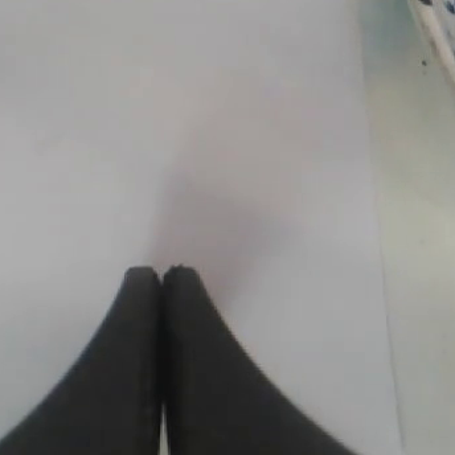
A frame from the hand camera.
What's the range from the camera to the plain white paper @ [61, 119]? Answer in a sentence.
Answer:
Looking through the camera, the plain white paper @ [61, 119] is about 13.7 centimetres away.
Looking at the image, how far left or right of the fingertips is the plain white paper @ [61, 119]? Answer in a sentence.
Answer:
Taken left-right from the claw, the plain white paper @ [61, 119] is located 2.1 centimetres to the left.
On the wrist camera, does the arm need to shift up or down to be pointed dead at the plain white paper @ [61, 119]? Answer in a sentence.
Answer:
In the wrist camera image, pointing straight at the plain white paper @ [61, 119] requires the gripper to move up.
